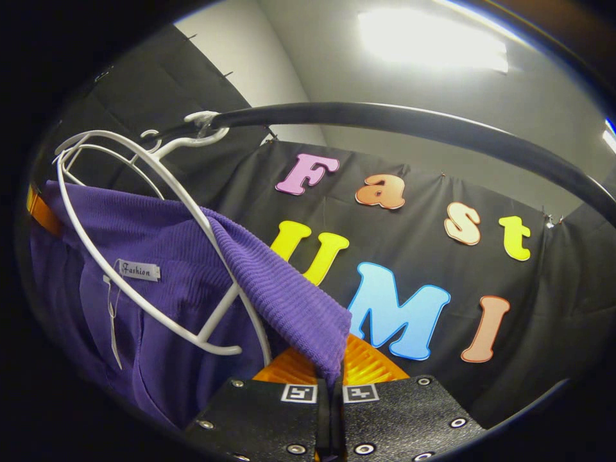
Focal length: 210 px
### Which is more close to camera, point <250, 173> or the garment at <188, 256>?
The garment at <188, 256>, it seems.

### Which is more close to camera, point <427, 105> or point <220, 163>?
Point <220, 163>, it seems.

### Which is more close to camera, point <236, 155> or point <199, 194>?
Point <199, 194>, it seems.

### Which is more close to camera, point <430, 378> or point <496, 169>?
Point <430, 378>, it seems.

